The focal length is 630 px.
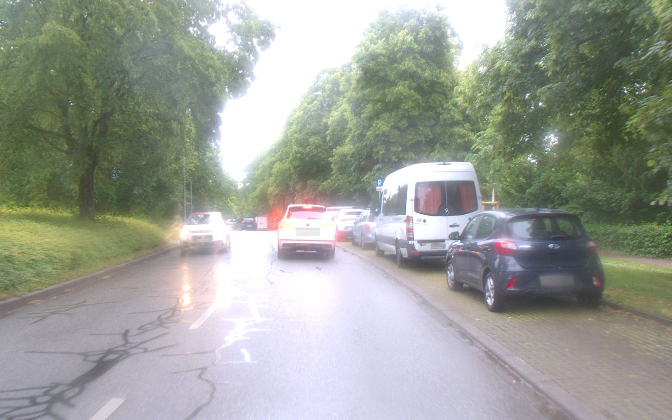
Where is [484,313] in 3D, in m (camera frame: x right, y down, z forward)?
(2.18, 1.46, 9.24)

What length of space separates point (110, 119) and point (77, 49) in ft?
22.7

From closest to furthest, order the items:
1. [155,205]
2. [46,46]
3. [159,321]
[159,321] < [46,46] < [155,205]

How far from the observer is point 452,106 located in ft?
126

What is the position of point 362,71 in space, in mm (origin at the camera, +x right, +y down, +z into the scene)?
(1650, -8301, 39525)

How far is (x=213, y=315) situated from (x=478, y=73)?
8.79 meters

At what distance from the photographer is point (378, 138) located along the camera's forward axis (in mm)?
38183

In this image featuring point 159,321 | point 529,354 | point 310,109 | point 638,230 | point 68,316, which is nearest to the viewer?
point 529,354

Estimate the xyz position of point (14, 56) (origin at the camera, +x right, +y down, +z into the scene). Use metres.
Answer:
(-8.64, -3.93, 16.97)

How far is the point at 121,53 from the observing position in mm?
17844

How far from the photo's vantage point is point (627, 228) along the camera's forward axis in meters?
28.6

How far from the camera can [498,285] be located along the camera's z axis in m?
9.14

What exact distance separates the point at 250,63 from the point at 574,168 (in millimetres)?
26554

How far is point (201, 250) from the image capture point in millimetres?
23312

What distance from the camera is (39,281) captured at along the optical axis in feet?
39.6

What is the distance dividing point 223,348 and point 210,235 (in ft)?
55.2

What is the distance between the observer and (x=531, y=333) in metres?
7.84

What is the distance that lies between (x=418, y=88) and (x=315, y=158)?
77.5ft

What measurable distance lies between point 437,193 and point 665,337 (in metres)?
8.37

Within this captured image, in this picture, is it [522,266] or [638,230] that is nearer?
[522,266]

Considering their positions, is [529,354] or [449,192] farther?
[449,192]

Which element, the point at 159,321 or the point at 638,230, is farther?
the point at 638,230

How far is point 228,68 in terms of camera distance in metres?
20.5
